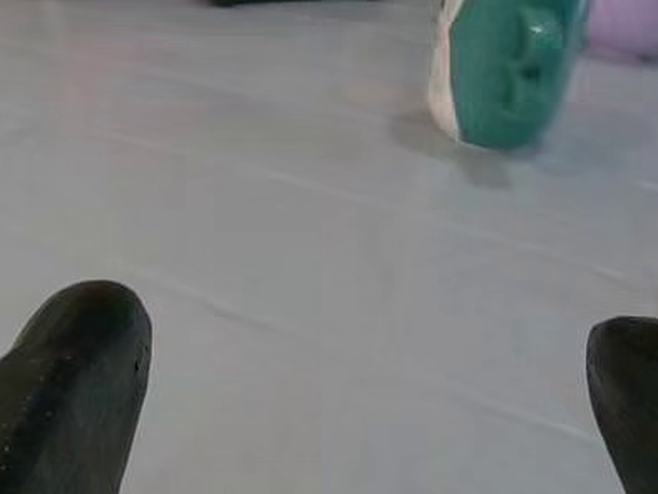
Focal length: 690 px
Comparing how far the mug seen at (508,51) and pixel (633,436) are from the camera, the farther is the mug seen at (508,51).
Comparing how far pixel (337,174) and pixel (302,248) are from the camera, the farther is pixel (337,174).
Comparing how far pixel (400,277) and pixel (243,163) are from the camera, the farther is pixel (243,163).
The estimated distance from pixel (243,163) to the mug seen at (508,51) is fifteen centimetres.
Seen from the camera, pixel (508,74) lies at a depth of thirty-five centimetres.
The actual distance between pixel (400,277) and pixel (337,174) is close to ten centimetres.
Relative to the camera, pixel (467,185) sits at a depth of thirty-six centimetres.
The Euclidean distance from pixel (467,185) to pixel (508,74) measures six centimetres.
